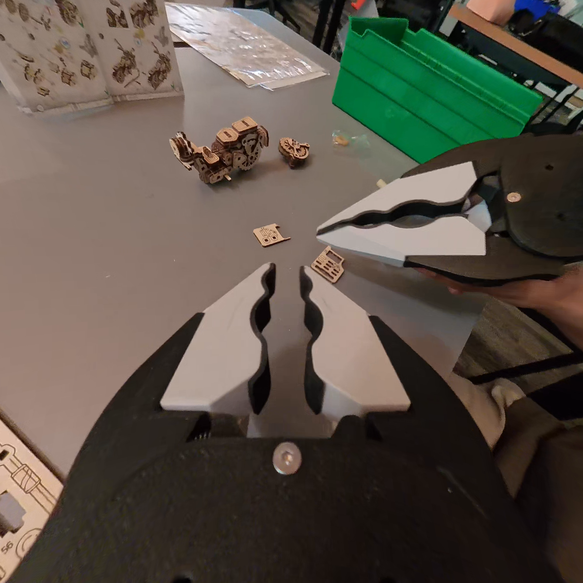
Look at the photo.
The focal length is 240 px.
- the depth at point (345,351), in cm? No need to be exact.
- Roughly 8 centimeters from the viewpoint.
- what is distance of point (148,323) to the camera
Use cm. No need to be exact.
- Estimated at 17 centimeters.
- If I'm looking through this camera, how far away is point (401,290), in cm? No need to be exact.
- Somewhere near 25 centimeters.
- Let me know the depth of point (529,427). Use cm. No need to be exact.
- The depth is 23 centimeters.
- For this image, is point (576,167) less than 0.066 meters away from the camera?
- nope
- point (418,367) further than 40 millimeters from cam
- yep
